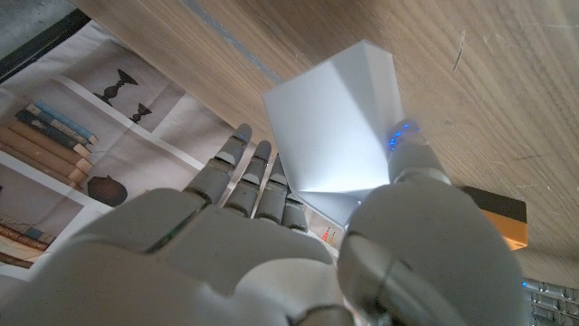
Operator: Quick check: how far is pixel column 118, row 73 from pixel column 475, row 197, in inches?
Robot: about 28.9 in
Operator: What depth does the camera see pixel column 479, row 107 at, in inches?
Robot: about 9.0 in
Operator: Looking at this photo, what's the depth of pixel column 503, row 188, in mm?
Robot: about 301 mm
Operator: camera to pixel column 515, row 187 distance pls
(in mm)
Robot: about 292 mm
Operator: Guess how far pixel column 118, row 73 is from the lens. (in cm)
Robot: about 45.7 cm
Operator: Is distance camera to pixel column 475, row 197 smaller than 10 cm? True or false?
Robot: false
